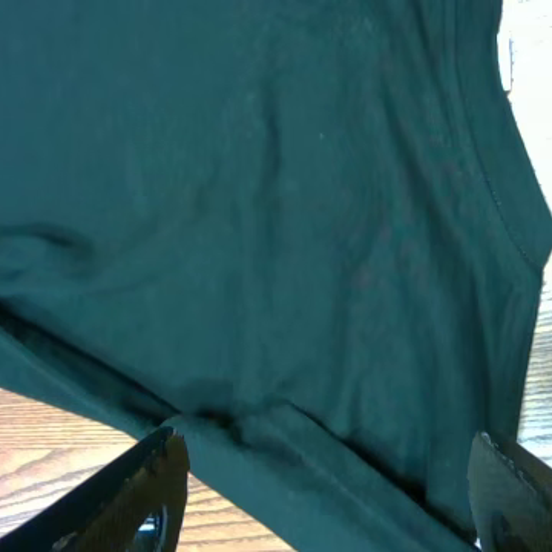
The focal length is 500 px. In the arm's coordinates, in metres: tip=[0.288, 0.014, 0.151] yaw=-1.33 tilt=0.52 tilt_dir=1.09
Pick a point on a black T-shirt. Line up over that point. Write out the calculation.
Black T-shirt: pixel (197, 223)
Going straight down, the gripper lands at: (459, 317)
Offset right in the picture: about -0.158 m
Offset up in the picture: about 0.045 m
Picture right, in the arm's axes = (cos(yaw), sin(yaw)) = (cos(-1.33), sin(-1.33)) = (0.238, -0.971)
Picture up, in the arm's axes = (-sin(yaw), cos(yaw)) = (0.971, 0.238)
Move = offset right * picture right + offset up * picture up = -0.158 * (0.238, -0.971) + 0.045 * (0.971, 0.238) = (0.006, 0.164) m
Goal = tip + move = (0.288, 0.014) + (0.006, 0.164) = (0.294, 0.178) m
Distance to move = sqrt(0.006^2 + 0.164^2) = 0.164 m
Lined up before the move (within 0.02 m)? 0.164 >= 0.02, so no
